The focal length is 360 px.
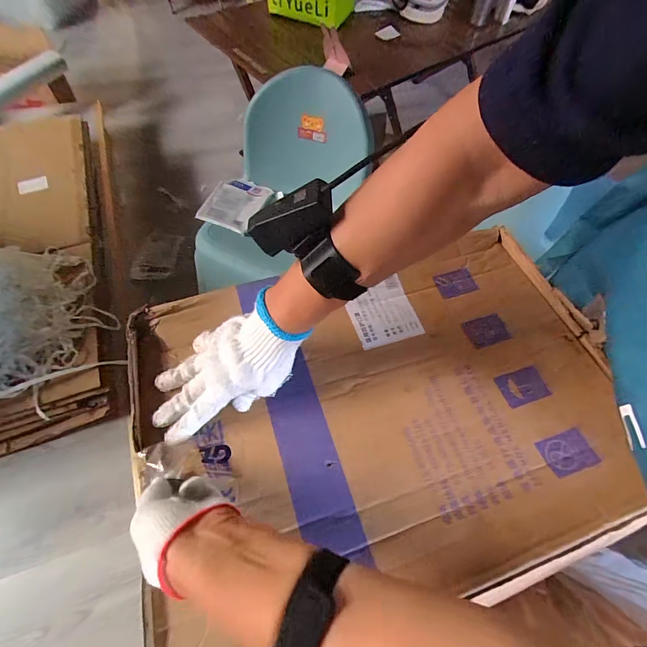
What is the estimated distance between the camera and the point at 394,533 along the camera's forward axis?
354 mm

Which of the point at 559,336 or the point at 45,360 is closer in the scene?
the point at 559,336

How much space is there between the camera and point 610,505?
0.37m

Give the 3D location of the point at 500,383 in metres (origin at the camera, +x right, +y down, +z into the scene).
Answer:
(0.223, 0.076, 0.449)

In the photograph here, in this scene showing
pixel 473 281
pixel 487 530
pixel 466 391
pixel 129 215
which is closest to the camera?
pixel 487 530

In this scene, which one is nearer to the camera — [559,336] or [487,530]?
[487,530]

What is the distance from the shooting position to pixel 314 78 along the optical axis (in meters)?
0.77

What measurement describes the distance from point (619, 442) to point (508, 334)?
16.7 cm

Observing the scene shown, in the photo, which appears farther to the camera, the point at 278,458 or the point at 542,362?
the point at 542,362

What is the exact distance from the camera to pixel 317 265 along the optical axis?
287mm

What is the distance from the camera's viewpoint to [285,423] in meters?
0.41

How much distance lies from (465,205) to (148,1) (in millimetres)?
2601

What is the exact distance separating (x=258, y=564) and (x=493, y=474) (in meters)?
0.28

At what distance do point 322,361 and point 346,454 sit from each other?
0.387ft

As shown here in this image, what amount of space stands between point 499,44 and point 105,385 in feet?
5.19

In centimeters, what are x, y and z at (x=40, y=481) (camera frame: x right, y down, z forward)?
(-55.8, 31.1, 70.3)

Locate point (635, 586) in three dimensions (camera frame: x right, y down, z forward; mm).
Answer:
(327, 276, 374)

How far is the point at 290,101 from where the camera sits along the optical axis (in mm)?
828

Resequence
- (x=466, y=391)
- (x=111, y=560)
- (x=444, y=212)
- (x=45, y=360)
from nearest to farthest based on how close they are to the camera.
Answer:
(x=444, y=212) → (x=466, y=391) → (x=111, y=560) → (x=45, y=360)

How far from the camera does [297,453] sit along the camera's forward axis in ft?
1.29

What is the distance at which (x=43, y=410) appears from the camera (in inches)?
27.17

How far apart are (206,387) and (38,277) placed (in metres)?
0.65

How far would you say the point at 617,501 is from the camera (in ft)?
1.21
